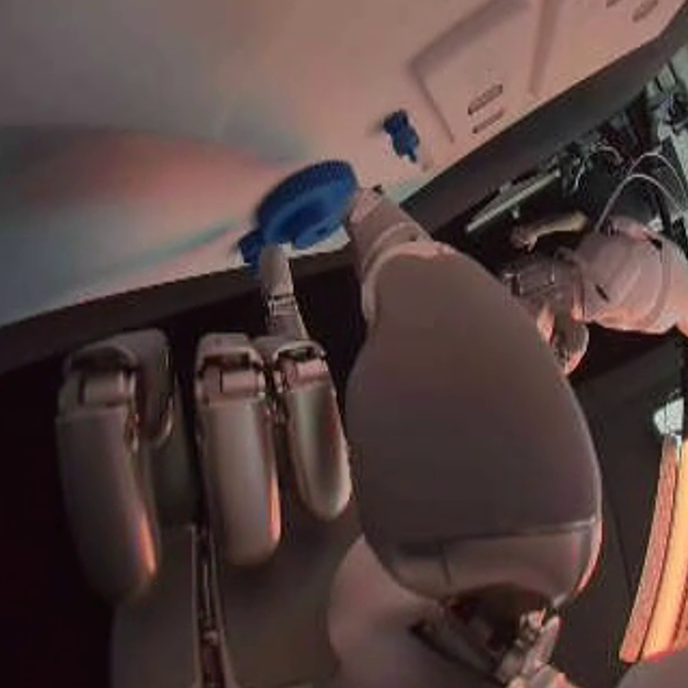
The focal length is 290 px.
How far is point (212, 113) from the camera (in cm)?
7.3
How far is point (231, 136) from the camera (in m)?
0.090
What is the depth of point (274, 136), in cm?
10.4
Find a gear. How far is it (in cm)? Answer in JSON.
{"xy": [303, 205], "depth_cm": 14.8}
